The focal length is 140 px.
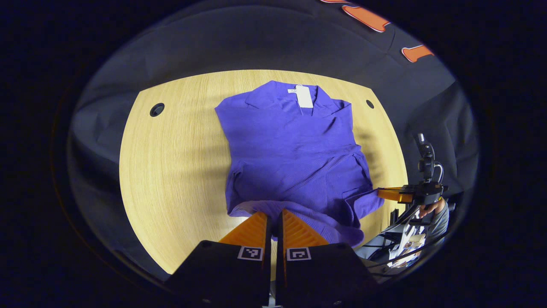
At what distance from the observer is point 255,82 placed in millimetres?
408

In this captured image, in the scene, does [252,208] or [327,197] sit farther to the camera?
[327,197]

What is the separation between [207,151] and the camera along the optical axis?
32.0 centimetres

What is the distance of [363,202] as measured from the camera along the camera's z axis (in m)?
0.301

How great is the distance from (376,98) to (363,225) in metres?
0.773

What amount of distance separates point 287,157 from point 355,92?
554 mm

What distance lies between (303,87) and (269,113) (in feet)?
0.651

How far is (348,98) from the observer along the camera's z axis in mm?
488

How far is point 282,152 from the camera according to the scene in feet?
1.156

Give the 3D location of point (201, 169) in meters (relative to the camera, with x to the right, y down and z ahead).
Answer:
(-0.177, 0.032, 0.306)

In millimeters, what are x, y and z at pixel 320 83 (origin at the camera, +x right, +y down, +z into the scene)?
(203, -358, 472)

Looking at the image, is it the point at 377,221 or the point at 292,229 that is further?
the point at 377,221

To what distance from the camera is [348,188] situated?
36.9 cm

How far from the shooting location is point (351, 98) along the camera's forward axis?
19.46 inches

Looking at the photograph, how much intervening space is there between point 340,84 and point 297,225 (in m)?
0.684

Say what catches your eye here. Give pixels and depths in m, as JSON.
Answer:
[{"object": "light wooden tabletop", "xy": [171, 171], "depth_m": 0.284}, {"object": "purple collared shirt", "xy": [291, 150], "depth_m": 0.358}, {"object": "white tag", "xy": [304, 96], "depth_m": 0.421}]

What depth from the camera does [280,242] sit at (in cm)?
8.4

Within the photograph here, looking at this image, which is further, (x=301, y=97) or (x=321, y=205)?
(x=301, y=97)
